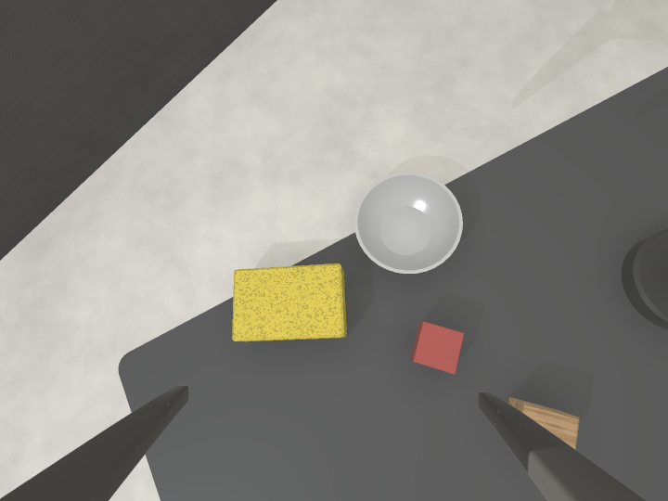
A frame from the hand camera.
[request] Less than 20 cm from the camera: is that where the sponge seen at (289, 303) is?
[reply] No.
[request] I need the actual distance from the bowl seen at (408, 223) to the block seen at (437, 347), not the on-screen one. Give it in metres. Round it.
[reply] Around 0.12 m, point to point.
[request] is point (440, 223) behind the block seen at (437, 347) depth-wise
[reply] Yes.
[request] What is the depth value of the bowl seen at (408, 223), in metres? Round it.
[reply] The camera is 0.38 m from the bowl seen at (408, 223).
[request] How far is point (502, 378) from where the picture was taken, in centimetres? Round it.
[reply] The depth is 34 cm.
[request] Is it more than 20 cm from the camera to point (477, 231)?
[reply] Yes.
